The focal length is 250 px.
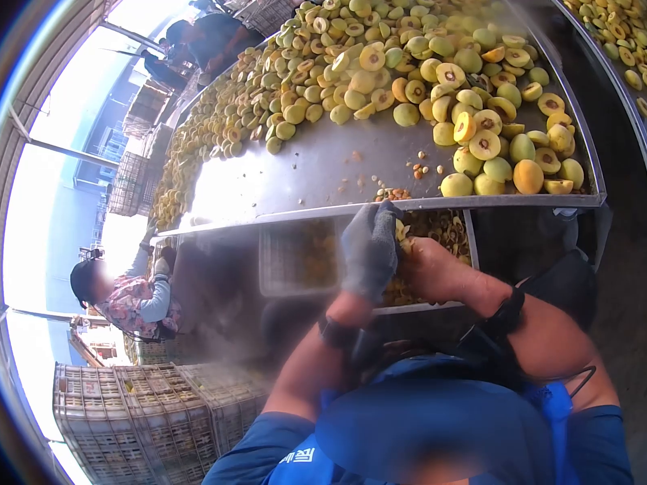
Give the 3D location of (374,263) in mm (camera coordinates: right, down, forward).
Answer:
(62, 26, 303)

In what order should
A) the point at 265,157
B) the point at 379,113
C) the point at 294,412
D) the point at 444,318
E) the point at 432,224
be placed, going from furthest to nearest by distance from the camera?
the point at 265,157
the point at 432,224
the point at 379,113
the point at 444,318
the point at 294,412

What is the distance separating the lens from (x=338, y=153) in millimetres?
599

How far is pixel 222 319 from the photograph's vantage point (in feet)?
5.113

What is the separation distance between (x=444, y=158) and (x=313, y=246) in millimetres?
733

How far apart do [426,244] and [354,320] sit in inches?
5.64

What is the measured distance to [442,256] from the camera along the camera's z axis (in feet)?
0.992

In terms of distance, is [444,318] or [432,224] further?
[432,224]

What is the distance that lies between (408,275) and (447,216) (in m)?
0.477

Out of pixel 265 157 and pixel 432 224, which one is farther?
pixel 265 157

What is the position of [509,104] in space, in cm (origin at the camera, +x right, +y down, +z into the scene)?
(35.3, -28.2, 33.2)

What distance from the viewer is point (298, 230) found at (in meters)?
1.059

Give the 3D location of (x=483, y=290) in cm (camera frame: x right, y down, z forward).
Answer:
(19.5, 5.9, 25.7)

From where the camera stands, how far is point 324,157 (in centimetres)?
62.7

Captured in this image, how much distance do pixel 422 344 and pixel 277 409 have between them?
12.10 inches

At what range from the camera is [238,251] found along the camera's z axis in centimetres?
127.1

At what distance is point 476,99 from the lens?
1.180ft

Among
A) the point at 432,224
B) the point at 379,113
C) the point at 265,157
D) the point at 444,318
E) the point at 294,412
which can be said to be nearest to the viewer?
the point at 294,412

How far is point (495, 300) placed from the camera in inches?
9.77

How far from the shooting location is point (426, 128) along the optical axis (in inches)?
19.12

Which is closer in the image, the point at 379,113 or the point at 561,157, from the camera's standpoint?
the point at 561,157

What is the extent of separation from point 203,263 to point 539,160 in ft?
5.530

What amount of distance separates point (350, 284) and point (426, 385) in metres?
0.173
